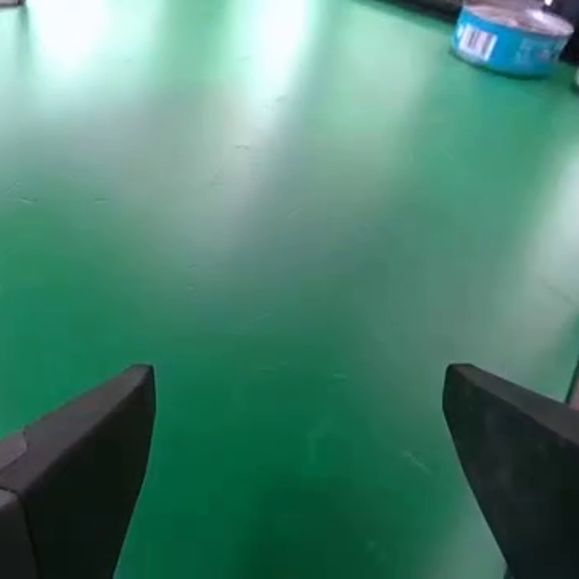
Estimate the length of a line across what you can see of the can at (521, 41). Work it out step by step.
Real span ≈ 7.8 cm
Edge pixels: (458, 25), (561, 51)
Apparent span = √((561 - 458)² + (51 - 25)²) = 106 px
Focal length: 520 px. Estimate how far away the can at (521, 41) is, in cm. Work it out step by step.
Distance = focal length · real span / apparent span = 520 · 7.8 / 106 = 38.3 cm
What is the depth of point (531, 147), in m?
0.304
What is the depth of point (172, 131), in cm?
25.6
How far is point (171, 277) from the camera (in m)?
0.177
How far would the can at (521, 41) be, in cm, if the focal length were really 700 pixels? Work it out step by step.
Distance = focal length · real span / apparent span = 700 · 7.8 / 106 = 51.5 cm
